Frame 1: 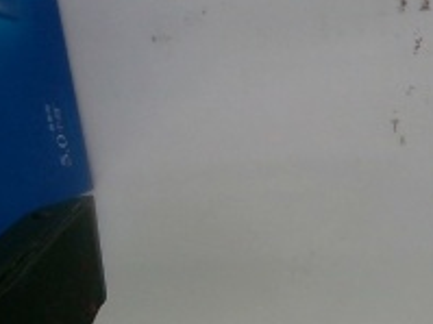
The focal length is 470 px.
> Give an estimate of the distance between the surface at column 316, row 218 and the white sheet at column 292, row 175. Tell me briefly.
Estimated: 3.0 centimeters.
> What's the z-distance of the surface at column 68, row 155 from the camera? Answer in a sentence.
It's roughly 26.4 centimeters from the lens.
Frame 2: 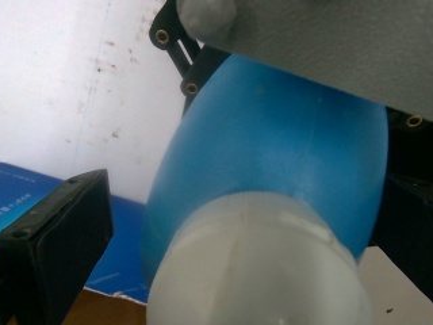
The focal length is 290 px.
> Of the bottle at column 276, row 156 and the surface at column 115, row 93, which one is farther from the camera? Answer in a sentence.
The surface at column 115, row 93, it's more distant.
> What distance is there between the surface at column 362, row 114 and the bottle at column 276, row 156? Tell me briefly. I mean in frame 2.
roughly 3.3 centimeters
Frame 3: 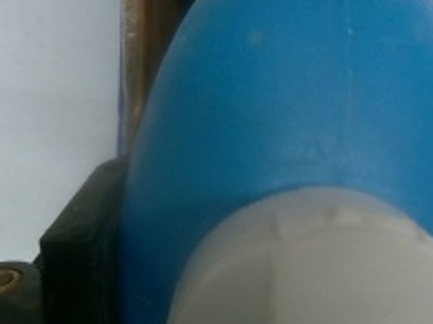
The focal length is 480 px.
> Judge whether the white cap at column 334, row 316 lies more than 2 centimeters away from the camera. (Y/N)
Y
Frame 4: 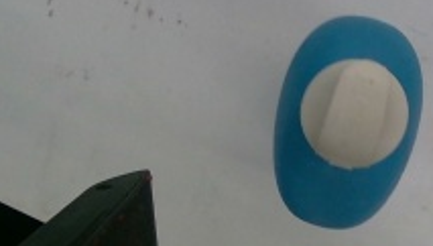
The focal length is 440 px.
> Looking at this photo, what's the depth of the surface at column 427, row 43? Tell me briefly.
About 29.7 centimeters from the camera.
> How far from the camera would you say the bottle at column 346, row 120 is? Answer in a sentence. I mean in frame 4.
It's roughly 12.3 centimeters from the lens.
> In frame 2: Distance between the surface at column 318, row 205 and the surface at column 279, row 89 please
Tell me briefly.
Approximately 3.6 centimeters.
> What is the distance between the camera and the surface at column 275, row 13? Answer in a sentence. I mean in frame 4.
Its depth is about 32.3 centimeters.
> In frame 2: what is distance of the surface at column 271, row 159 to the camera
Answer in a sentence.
Its depth is about 8.6 centimeters.
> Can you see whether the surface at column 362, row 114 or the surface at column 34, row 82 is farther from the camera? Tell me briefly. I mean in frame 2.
Probably the surface at column 34, row 82.
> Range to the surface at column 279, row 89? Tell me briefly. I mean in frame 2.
Estimated at 8.5 centimeters.
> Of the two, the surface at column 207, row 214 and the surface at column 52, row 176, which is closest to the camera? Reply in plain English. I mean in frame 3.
The surface at column 207, row 214, by the look of it.
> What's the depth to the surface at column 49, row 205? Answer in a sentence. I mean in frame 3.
I'd say 31.0 centimeters.
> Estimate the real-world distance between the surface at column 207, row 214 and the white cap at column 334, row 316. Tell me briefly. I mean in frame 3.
~2.6 centimeters
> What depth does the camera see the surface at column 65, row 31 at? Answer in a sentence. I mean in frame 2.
It's 31.8 centimeters away.
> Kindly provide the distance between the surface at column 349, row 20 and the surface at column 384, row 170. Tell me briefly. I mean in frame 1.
Approximately 8.6 centimeters.
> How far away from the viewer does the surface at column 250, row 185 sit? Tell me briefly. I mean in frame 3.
Maybe 6.9 centimeters.
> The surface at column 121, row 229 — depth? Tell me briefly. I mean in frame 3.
Somewhere near 8.3 centimeters.
